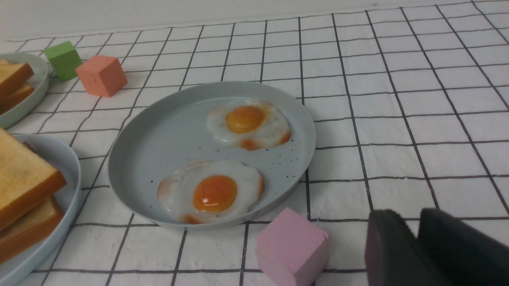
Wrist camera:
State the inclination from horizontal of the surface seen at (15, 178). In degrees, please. 3
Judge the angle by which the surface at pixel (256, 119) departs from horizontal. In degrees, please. 13
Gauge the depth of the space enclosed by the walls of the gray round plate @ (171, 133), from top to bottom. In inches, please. 0.6
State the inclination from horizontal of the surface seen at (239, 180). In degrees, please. 2
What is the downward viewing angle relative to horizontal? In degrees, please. 42
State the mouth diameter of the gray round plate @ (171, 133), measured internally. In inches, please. 7.1
